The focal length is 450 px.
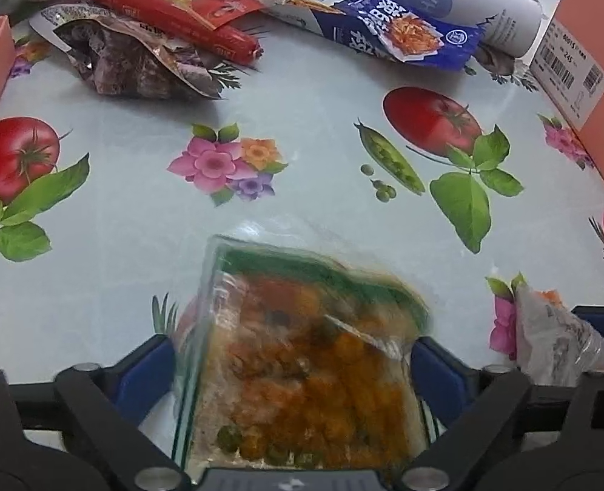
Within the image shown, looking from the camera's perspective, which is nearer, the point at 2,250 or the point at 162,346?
the point at 162,346

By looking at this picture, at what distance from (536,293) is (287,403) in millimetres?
144

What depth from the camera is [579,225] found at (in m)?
0.25

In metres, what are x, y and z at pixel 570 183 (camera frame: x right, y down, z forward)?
(0.185, -0.042, 0.270)

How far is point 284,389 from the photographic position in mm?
151

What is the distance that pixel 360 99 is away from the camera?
27.4cm

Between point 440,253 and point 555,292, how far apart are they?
0.07 meters

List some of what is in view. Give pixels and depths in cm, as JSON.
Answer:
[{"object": "blue packet", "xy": [404, 30], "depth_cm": 31.6}, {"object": "green-edged snack packet", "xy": [300, 349], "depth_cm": 15.5}, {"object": "red sausage stick", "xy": [179, 19], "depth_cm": 26.7}, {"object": "brown packet", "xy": [130, 58], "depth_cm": 21.9}]

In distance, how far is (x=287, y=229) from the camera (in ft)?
0.67

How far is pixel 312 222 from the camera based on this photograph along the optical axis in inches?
8.28

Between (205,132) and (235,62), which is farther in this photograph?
(235,62)

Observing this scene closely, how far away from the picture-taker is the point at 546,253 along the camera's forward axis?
0.748 ft

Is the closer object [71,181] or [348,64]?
[71,181]

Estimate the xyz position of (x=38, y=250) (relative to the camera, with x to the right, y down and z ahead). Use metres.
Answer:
(-0.114, 0.003, 0.173)

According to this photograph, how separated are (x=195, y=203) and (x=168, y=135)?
0.05m

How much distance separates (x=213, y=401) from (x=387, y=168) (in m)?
0.15

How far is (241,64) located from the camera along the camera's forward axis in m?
0.27

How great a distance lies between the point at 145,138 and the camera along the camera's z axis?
22.3cm
